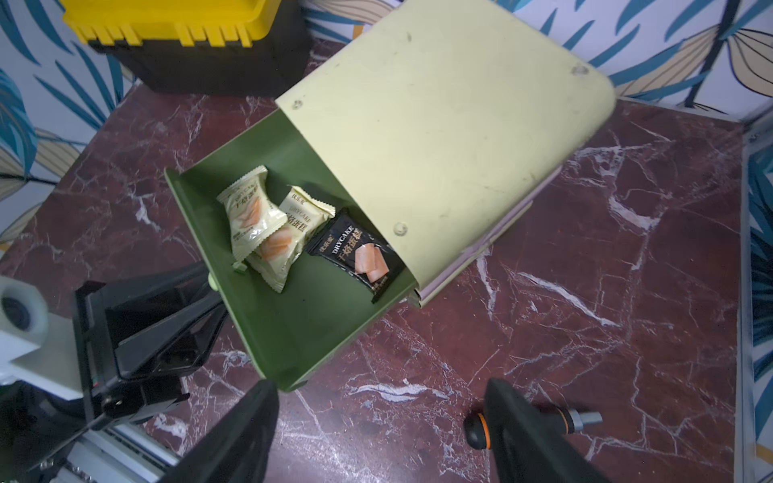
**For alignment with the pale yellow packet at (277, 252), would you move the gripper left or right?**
left

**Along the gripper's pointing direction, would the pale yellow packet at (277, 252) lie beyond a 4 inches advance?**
yes

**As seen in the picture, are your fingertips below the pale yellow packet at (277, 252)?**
yes

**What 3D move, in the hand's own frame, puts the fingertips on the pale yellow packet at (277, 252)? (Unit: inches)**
left by 4 inches, then down by 1 inch, then forward by 6 inches

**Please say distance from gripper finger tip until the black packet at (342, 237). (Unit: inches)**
6 inches

